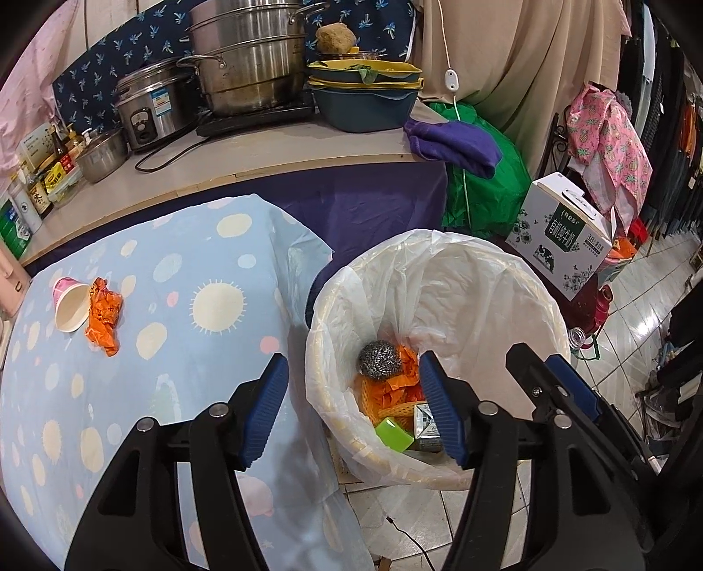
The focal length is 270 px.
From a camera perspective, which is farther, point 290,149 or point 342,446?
point 290,149

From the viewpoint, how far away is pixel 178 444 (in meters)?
0.061

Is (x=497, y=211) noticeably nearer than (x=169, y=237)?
No

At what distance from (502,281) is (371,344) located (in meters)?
0.195

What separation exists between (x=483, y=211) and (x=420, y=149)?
0.320 m

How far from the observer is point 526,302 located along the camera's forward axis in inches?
10.05

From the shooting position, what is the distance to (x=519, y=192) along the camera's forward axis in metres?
0.587

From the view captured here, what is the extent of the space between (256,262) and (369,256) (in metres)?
0.139

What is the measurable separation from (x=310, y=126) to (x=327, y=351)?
0.499 metres

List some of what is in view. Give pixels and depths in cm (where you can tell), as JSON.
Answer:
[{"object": "white-lined trash bin", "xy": [462, 281], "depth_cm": 31.0}, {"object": "steel scourer", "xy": [380, 359], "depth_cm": 35.2}, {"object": "blue spotted tablecloth", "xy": [175, 351], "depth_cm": 22.8}, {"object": "paper cup", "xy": [70, 305]}, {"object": "rice cooker", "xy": [154, 105], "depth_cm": 44.3}, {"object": "counter", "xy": [263, 153], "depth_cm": 42.5}]

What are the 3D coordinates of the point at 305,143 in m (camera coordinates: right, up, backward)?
(-0.086, 0.260, -0.446)

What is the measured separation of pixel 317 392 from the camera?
7.46 inches

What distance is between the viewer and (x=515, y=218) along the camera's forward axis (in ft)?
2.059

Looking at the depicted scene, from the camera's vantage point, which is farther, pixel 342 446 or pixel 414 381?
pixel 414 381

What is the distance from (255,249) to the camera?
32.2 cm

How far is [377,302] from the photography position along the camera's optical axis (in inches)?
12.40

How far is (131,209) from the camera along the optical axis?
36.1 centimetres

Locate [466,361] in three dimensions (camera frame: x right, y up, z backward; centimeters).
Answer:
(17.2, -11.5, -37.0)
